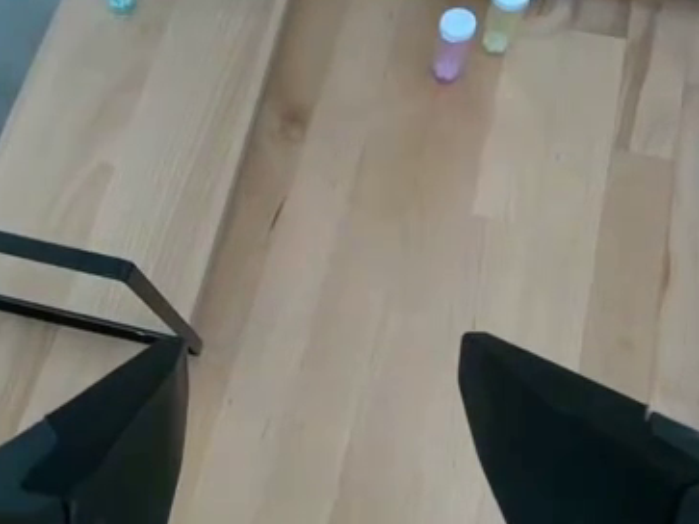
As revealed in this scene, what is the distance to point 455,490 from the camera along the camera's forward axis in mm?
430

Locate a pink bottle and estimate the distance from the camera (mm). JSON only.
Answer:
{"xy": [453, 45], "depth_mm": 492}

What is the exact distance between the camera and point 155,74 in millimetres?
488

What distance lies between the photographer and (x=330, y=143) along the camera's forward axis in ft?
1.701

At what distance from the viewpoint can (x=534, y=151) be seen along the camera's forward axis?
518 millimetres

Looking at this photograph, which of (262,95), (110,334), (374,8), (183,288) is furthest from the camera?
(374,8)

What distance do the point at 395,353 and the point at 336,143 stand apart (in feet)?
0.591

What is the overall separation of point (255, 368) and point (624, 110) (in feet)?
1.185

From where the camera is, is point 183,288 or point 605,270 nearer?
point 183,288

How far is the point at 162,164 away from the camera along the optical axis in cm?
46.0

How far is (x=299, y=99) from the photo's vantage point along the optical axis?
533 mm

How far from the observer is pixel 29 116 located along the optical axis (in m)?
0.474

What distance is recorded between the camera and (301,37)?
21.83 inches

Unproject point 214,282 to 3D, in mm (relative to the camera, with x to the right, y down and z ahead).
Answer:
(-106, 16, 477)

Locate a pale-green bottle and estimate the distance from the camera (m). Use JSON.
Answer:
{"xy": [505, 14], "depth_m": 0.504}

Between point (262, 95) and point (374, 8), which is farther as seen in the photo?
point (374, 8)

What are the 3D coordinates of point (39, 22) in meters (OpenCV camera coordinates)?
(-0.851, -0.660, 1.603)

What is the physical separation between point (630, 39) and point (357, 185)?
268 mm

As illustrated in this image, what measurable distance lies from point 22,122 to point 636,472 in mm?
518
